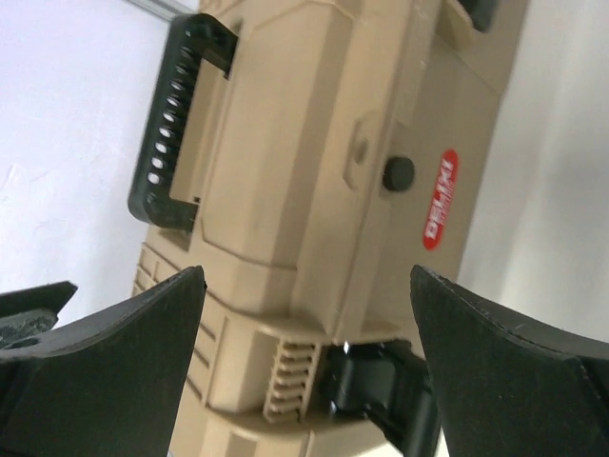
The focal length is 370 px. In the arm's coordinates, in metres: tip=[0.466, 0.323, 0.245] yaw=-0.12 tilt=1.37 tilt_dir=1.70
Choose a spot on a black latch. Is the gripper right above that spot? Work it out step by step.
Black latch: at (379, 383)
Spot straight below the gripper: (526, 311)
Gap right in the image ≈ -0.048 m
Gap up in the image ≈ -0.047 m
Image right, in the arm's axes = (cos(yaw), sin(yaw)) = (cos(-0.12), sin(-0.12)) = (0.993, -0.120)
Image up, in the arm's axes = (-sin(yaw), cos(yaw)) = (0.120, 0.993)
Move = gap right * image right + gap up * image up = -0.048 * (0.993, -0.120) + (-0.047) * (0.120, 0.993) = (-0.053, -0.041) m
Target = tip + move = (0.466, 0.323) + (-0.053, -0.041) = (0.413, 0.282) m
Length of the move = sqrt((-0.053)^2 + (-0.041)^2) = 0.067 m
Lined up (within 0.02 m)? 0.067 >= 0.02, so no
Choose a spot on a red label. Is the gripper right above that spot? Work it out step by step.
Red label: at (449, 164)
Spot straight below the gripper: (526, 311)
Gap right in the image ≈ -0.008 m
Gap up in the image ≈ 0.107 m
Image right, in the arm's axes = (cos(yaw), sin(yaw)) = (cos(-0.12), sin(-0.12)) = (0.993, -0.120)
Image up, in the arm's axes = (-sin(yaw), cos(yaw)) = (0.120, 0.993)
Move = gap right * image right + gap up * image up = -0.008 * (0.993, -0.120) + 0.107 * (0.120, 0.993) = (0.005, 0.107) m
Target = tip + move = (0.466, 0.323) + (0.005, 0.107) = (0.471, 0.430) m
Length of the move = sqrt(0.005^2 + 0.107^2) = 0.107 m
Lined up (within 0.02 m)? 0.107 >= 0.02, so no
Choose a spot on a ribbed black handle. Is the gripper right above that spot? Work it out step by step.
Ribbed black handle: at (178, 70)
Spot straight below the gripper: (526, 311)
Gap right in the image ≈ -0.107 m
Gap up in the image ≈ 0.161 m
Image right, in the arm's axes = (cos(yaw), sin(yaw)) = (cos(-0.12), sin(-0.12)) = (0.993, -0.120)
Image up, in the arm's axes = (-sin(yaw), cos(yaw)) = (0.120, 0.993)
Move = gap right * image right + gap up * image up = -0.107 * (0.993, -0.120) + 0.161 * (0.120, 0.993) = (-0.087, 0.173) m
Target = tip + move = (0.466, 0.323) + (-0.087, 0.173) = (0.379, 0.496) m
Length of the move = sqrt((-0.087)^2 + 0.173^2) = 0.194 m
Lined up (within 0.02 m)? 0.194 >= 0.02, so no
